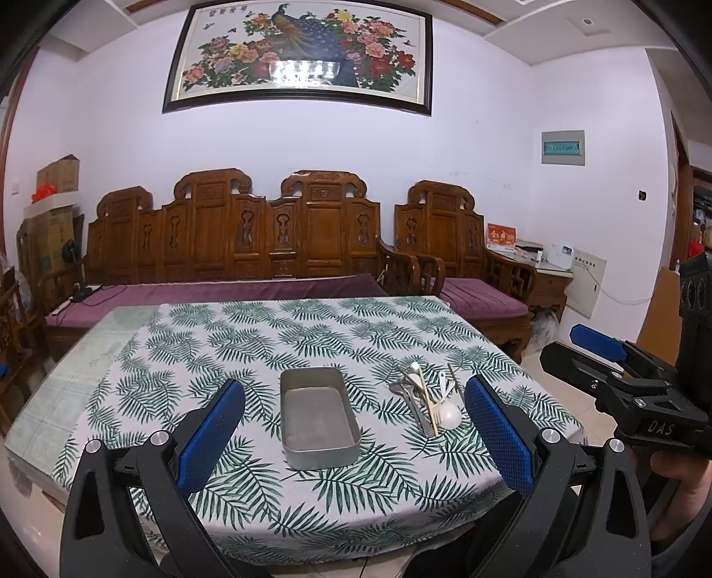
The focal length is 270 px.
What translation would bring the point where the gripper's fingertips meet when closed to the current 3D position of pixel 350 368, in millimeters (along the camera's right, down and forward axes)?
(-11, 121, 505)

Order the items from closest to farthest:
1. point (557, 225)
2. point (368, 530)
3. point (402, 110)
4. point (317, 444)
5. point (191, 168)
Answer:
point (368, 530) → point (317, 444) → point (191, 168) → point (402, 110) → point (557, 225)

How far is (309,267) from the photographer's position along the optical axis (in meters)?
1.602

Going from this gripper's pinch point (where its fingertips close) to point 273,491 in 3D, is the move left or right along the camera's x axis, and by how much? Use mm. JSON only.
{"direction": "left", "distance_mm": 121}

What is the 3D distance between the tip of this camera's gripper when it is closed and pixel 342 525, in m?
0.315

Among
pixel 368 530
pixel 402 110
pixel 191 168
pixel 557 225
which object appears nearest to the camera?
pixel 368 530

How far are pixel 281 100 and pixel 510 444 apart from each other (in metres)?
1.867

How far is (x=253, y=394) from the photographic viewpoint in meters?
0.518

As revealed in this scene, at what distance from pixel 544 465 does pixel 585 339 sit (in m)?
0.192

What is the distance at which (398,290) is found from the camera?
4.356 feet

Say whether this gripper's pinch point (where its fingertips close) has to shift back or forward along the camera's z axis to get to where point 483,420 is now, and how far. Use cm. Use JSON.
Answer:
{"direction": "back", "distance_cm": 3.7}

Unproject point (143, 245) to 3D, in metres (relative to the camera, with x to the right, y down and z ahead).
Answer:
(-1.359, -0.366, 1.343)

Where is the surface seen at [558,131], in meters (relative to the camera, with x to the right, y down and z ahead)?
(1.634, -1.377, 1.414)

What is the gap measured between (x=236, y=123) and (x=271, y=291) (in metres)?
1.093

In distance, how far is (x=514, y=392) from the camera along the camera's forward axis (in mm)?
554

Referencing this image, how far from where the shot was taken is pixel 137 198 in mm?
1276

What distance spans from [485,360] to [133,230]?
79.41 inches

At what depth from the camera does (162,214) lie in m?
1.347

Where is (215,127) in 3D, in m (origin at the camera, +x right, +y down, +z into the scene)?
(-0.874, -1.088, 1.280)

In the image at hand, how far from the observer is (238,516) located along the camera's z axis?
26.7 cm

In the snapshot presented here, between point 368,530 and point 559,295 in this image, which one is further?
point 559,295

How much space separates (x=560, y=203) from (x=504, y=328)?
48.72 inches

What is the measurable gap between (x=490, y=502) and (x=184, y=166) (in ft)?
6.761

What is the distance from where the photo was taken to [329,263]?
5.334ft

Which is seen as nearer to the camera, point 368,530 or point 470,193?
point 368,530

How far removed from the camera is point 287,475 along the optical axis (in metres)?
0.353

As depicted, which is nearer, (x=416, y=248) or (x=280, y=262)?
(x=280, y=262)
